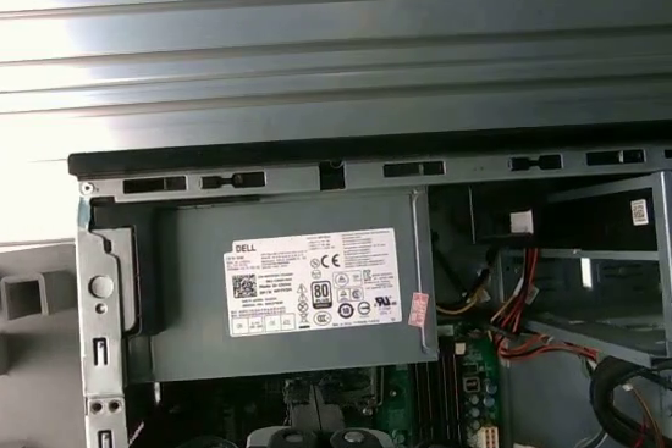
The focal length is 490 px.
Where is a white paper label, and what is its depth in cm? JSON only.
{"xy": [331, 280], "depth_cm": 21.7}
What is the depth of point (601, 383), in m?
0.308
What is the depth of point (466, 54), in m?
0.379
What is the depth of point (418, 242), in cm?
21.8
